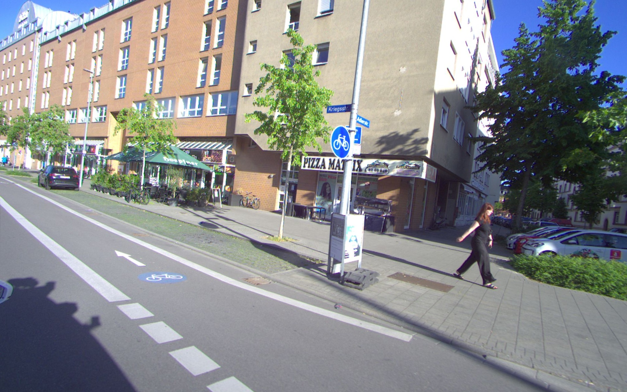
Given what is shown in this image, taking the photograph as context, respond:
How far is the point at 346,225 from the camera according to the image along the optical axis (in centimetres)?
613

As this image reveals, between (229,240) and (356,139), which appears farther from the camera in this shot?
(229,240)

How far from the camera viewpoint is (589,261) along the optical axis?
926 centimetres

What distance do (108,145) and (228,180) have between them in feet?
48.0

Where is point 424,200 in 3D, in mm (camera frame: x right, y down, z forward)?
(7372, -277, 21663)

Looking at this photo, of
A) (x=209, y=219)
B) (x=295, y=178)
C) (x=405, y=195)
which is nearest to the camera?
(x=209, y=219)

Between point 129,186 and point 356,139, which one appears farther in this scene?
point 129,186

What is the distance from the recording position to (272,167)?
2169cm

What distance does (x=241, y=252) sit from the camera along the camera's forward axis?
338 inches

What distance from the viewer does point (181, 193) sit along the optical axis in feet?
60.7

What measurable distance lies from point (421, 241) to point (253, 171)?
12.8 metres

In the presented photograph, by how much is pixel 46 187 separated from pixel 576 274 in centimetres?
2753

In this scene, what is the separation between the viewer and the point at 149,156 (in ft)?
63.7

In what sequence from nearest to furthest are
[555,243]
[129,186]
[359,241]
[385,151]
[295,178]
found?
[359,241] → [555,243] → [385,151] → [129,186] → [295,178]

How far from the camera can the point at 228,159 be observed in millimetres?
24602

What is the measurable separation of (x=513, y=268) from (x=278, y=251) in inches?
281

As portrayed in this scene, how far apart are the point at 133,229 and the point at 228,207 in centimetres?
1094

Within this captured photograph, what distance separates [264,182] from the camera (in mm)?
22062

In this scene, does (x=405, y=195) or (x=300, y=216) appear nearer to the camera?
(x=405, y=195)

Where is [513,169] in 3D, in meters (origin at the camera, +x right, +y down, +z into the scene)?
(10.96, -1.89, 17.75)

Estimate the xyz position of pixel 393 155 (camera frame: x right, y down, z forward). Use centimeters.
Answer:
(379, -228, 1567)

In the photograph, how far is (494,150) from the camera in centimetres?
1857

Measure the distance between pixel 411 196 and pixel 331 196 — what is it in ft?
15.7
